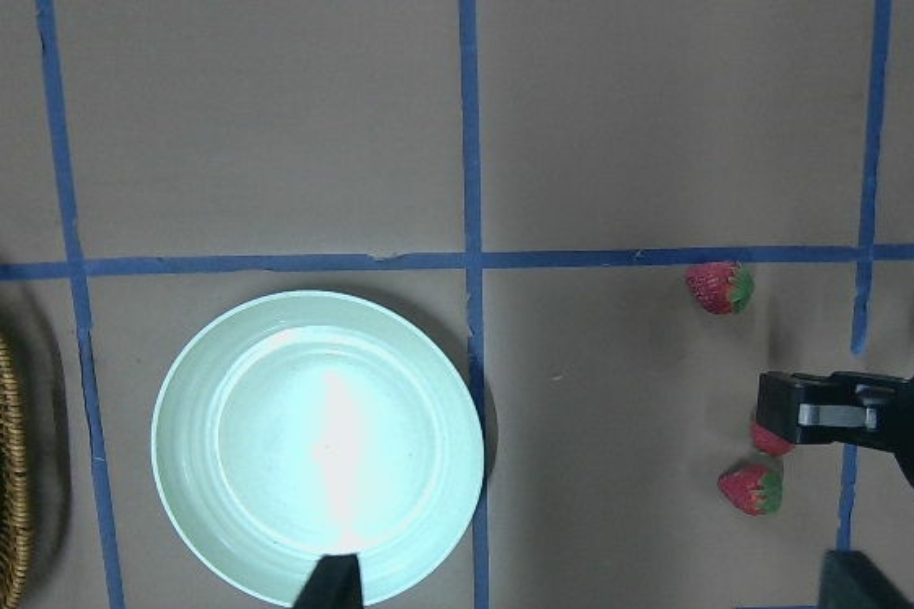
Question: how wide would u say the red strawberry at pixel (722, 285) is
In millimeters, please.
Answer: 35 millimeters

Question: How far from the camera would you say the red strawberry at pixel (722, 285) is, in millimeters?
Answer: 434 millimeters

